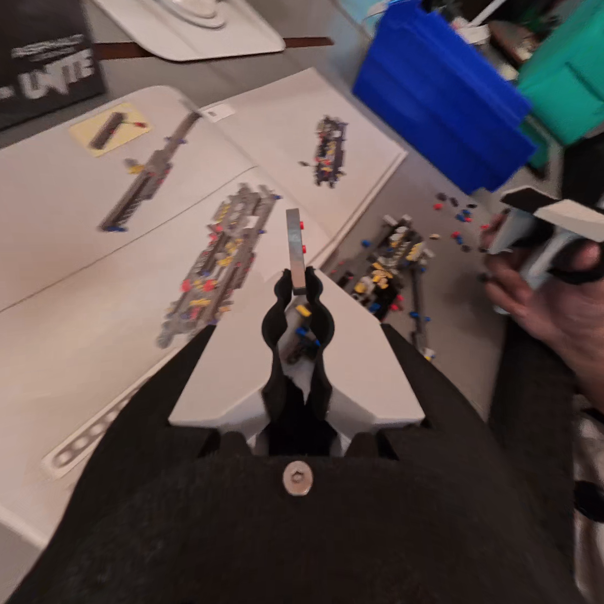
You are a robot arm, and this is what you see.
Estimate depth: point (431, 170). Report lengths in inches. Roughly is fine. 17 in
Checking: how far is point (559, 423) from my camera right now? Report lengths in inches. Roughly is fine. 10 in
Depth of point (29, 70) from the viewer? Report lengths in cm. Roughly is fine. 17 cm
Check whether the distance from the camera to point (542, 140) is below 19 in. no
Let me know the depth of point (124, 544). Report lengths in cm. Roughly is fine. 4 cm
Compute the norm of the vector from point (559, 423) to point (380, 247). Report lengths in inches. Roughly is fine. 10 in
